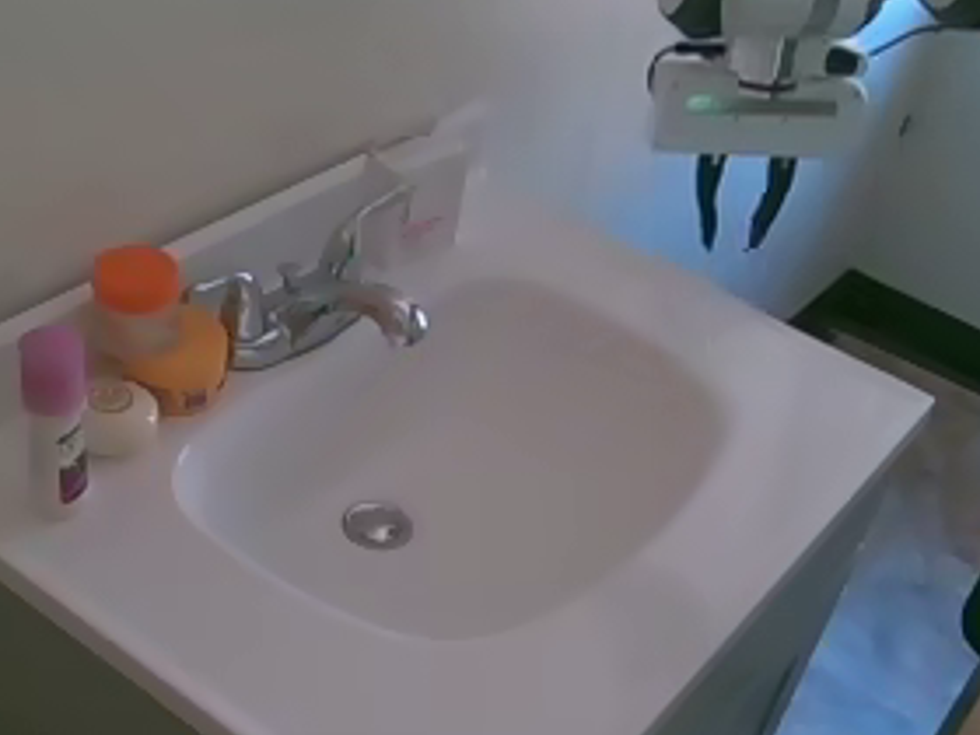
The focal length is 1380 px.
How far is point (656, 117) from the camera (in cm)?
123.9
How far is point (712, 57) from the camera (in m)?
1.224
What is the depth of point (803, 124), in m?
1.248
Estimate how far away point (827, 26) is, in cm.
109.1
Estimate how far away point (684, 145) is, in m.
1.255
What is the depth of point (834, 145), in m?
1.260
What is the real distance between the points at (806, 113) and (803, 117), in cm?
0.4
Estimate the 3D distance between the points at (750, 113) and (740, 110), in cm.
1.0
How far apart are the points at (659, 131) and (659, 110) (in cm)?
1.9
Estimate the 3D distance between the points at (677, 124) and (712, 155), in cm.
5.0
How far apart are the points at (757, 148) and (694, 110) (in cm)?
7.1
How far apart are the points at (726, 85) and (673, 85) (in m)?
0.047
